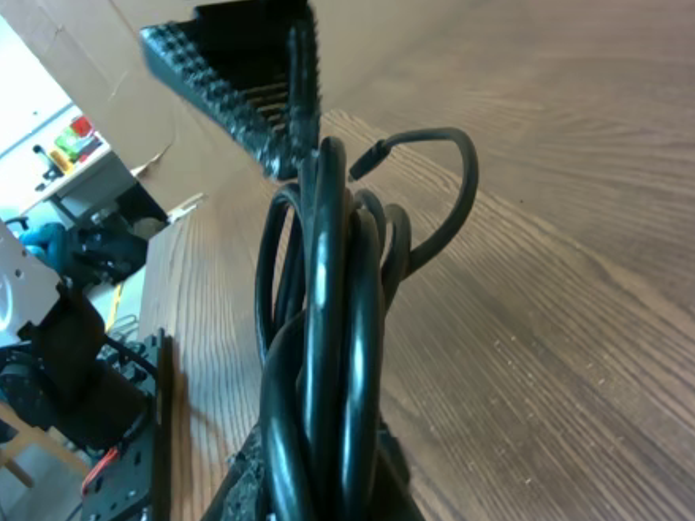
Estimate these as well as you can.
### Distance of the surface at (141, 92) from camera < 2200 millimetres? (Y/N)
Y

### Which is closer: the surface at (619, 125), the surface at (117, 70)?
The surface at (619, 125)

### Estimate how far from the lens the surface at (668, 124) is. A rough figure will do.
~425 millimetres

### Is the gap between the camera and the surface at (597, 121) smaller than 300 millimetres? (Y/N)
N

### Not the pixel distance, the real one: how far is the surface at (141, 92) from the surface at (597, 121)? A rough figure will do.
~727 millimetres

### Quick one: depth of the surface at (56, 469)? A rough figure will do.
~2120 millimetres

### Depth estimate for the surface at (187, 363), please. A rough figure will do.
~538 millimetres

### Straight-line distance, the surface at (668, 124) to the surface at (187, 363)? A rough figure will do.
~497 millimetres

